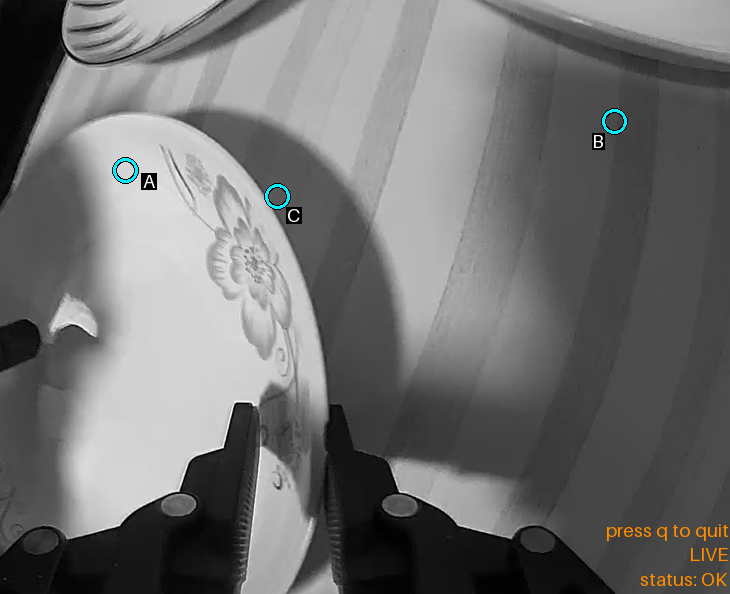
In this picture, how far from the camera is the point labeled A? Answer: 15 cm
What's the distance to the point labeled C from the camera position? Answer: 16 cm
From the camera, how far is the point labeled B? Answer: 12 cm
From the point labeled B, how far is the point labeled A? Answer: 18 cm
